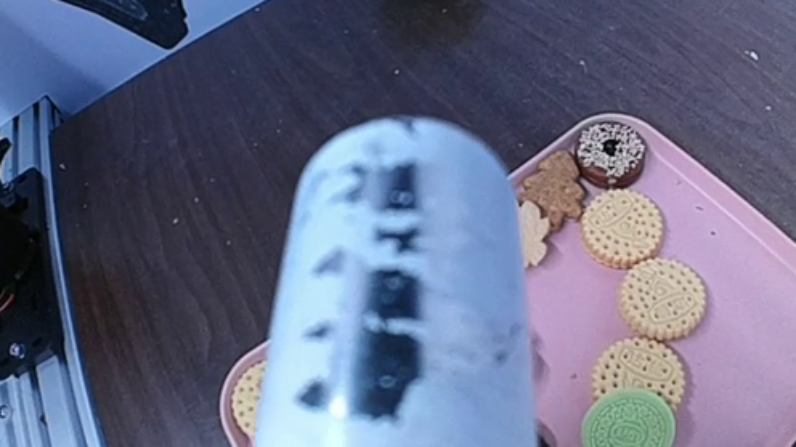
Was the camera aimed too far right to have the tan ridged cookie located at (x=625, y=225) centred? No
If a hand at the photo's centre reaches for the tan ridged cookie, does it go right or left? Right
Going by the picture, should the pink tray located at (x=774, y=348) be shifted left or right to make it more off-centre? Right
